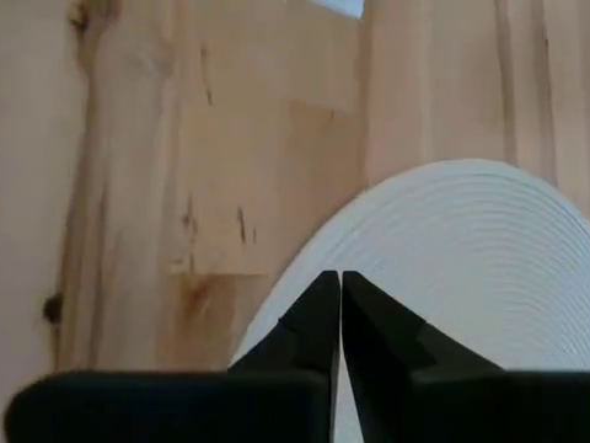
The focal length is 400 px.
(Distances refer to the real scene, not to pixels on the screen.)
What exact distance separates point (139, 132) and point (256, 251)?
0.211ft

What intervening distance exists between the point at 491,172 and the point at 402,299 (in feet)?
0.351

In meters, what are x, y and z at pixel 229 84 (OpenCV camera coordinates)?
(-0.028, -0.058, 0.169)

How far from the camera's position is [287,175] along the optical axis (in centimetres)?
17.7

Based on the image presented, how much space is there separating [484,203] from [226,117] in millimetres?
164

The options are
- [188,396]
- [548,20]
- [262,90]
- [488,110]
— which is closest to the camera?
[188,396]

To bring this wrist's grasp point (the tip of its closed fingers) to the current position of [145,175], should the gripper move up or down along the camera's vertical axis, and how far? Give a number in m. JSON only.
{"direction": "up", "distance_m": 0.036}

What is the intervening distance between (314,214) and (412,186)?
0.064 meters

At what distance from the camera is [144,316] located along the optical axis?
0.474ft

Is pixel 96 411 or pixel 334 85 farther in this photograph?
pixel 334 85

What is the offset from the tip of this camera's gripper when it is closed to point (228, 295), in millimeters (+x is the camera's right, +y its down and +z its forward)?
(-39, 11, 50)

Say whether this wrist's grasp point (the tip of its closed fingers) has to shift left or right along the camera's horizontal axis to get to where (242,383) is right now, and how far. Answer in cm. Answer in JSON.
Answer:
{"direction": "left", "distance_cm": 1.7}

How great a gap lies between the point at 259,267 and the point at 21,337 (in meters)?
0.084

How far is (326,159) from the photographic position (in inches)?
7.38

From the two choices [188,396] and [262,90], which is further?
[262,90]

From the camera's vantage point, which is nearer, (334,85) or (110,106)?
(110,106)

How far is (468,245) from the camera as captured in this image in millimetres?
228

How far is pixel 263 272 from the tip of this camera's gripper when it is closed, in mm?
64

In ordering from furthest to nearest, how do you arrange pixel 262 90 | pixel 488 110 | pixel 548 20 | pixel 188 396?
pixel 548 20, pixel 488 110, pixel 262 90, pixel 188 396

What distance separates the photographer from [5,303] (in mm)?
127

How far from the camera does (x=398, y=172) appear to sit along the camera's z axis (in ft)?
0.683

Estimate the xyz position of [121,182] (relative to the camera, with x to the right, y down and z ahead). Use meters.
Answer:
(-0.063, -0.014, 0.146)

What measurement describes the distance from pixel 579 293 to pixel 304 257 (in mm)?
221

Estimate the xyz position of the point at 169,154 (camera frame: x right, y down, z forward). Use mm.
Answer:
(-48, -26, 155)

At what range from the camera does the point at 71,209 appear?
0.138 m

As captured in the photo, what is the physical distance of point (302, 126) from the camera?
183 mm

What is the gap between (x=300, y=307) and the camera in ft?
0.261
